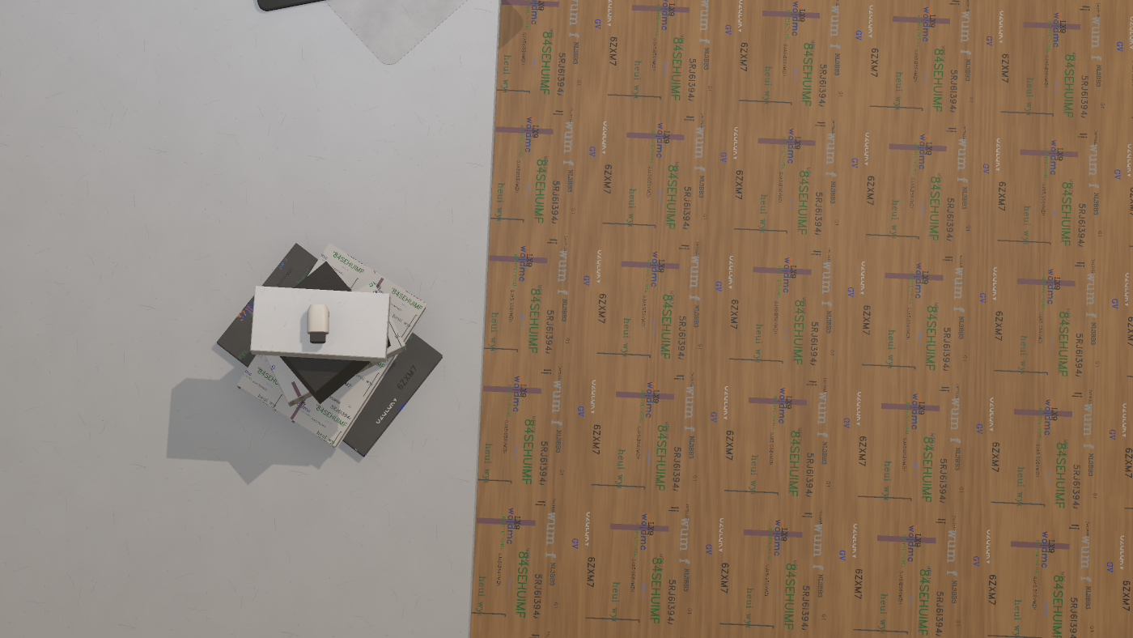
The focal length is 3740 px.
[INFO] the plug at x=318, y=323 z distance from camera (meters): 4.0
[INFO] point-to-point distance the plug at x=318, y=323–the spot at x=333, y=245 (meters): 0.2
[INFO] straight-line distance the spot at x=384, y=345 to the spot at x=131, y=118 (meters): 0.5
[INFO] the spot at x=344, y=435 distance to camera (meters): 4.1
